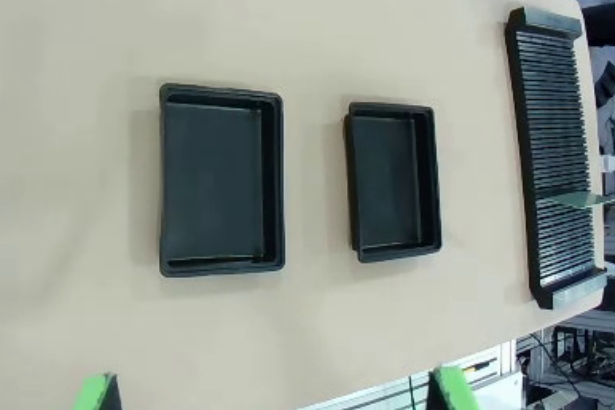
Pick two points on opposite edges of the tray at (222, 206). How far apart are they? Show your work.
True size ~ 12.8 cm
Edge pixels: (163, 181), (282, 181)
Apparent size = 282 - 163 = 119 px
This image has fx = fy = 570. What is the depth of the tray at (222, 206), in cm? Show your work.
Distance from the camera = focal length * true size / apparent size = 570 * 12.8 / 119 = 61.3 cm
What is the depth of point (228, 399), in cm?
61.1
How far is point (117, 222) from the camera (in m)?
0.555
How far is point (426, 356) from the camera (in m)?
0.751
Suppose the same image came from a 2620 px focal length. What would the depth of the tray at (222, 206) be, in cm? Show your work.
Distance from the camera = focal length * true size / apparent size = 2620 * 12.8 / 119 = 281.8 cm
